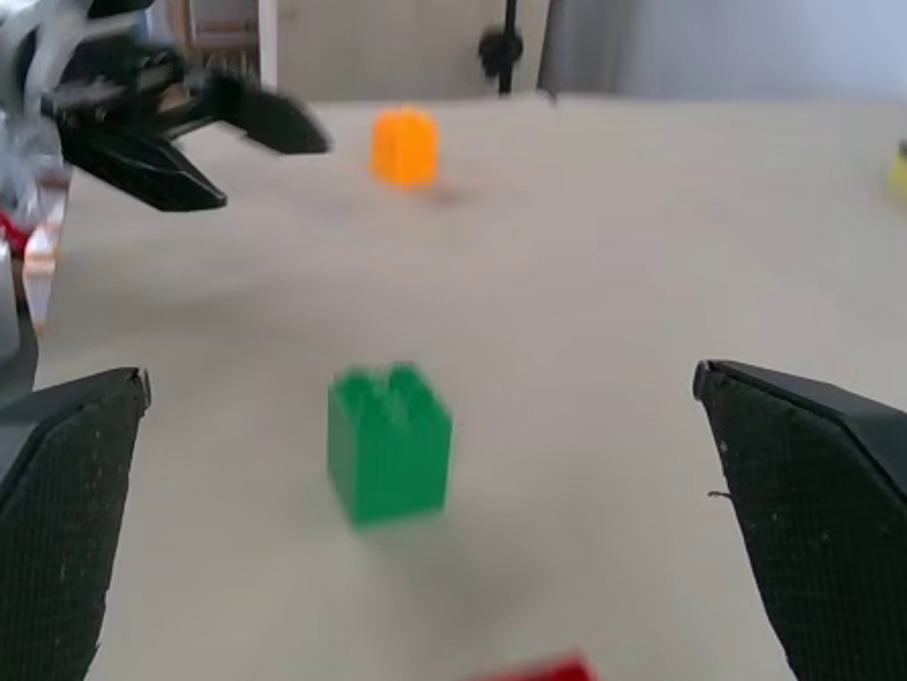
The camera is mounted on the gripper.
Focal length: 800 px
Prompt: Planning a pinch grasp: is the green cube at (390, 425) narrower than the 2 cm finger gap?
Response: Nope

